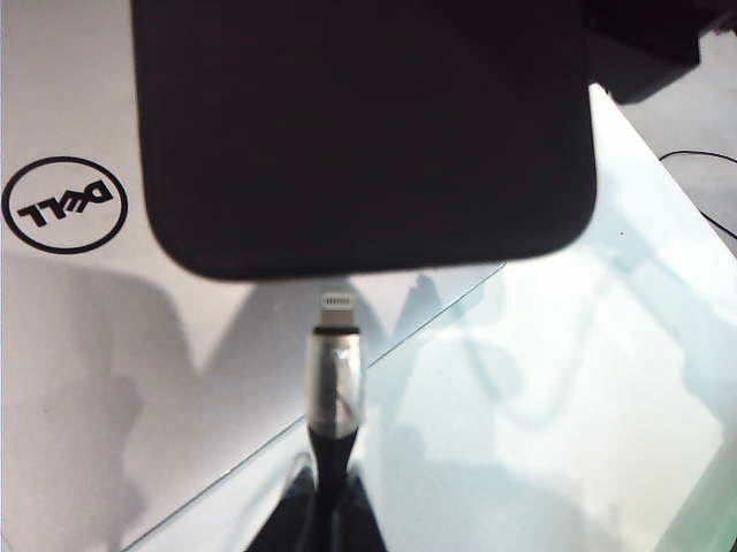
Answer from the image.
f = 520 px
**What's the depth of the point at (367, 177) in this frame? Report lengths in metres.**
0.08 m.

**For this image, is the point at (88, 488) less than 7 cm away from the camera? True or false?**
False.

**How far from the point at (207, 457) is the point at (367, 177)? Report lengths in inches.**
5 in.

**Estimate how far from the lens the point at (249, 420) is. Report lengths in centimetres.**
19 cm.

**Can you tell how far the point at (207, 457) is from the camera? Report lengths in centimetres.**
18 cm.

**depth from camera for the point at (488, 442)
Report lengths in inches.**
10 in.

